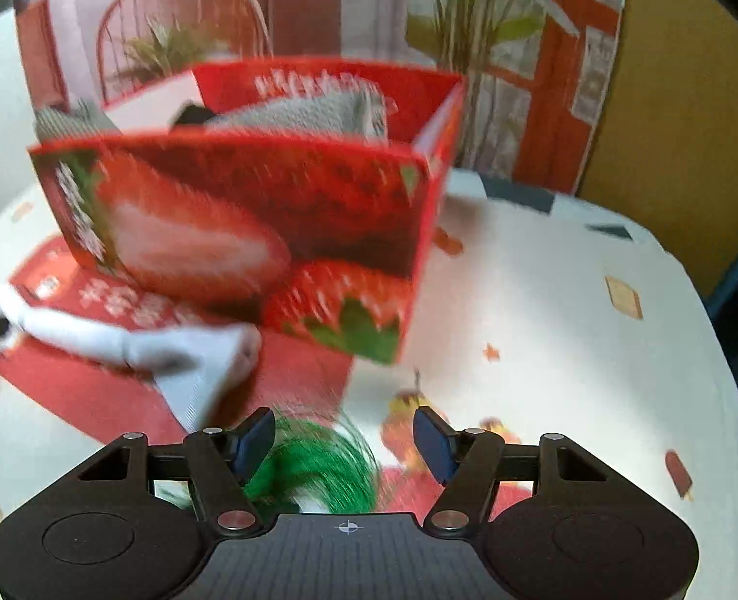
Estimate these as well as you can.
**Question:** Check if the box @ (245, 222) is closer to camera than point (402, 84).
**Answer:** yes

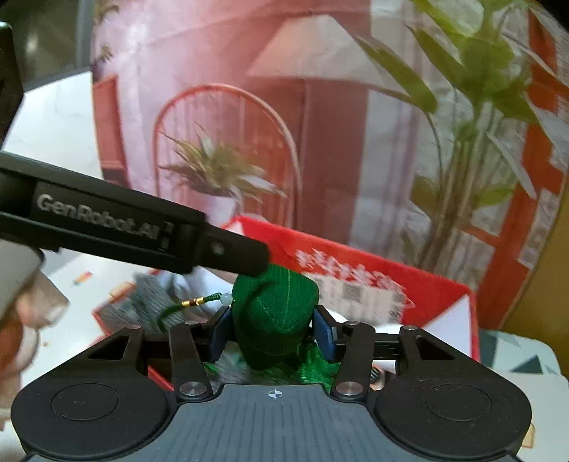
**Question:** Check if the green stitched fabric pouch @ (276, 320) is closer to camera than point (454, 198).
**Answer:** yes

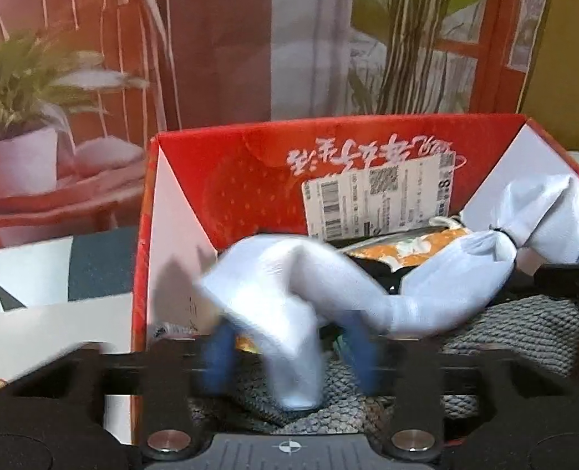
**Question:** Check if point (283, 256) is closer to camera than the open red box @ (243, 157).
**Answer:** yes

